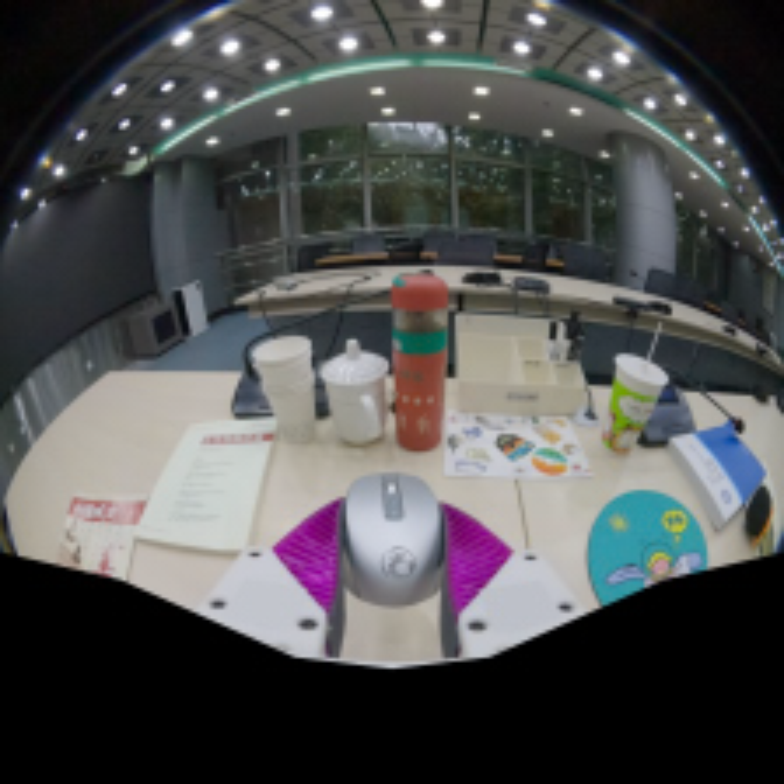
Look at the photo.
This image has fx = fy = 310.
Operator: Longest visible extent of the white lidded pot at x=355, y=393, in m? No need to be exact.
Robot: around 0.14 metres
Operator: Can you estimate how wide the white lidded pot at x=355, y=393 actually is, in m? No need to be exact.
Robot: around 0.07 metres
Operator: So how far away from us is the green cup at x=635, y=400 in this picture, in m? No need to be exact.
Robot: around 0.31 metres
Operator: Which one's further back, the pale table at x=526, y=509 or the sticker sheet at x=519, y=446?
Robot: the sticker sheet
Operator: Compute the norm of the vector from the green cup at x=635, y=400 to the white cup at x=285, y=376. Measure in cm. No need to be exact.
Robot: around 46 centimetres
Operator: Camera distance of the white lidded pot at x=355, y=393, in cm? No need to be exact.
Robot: around 37 centimetres
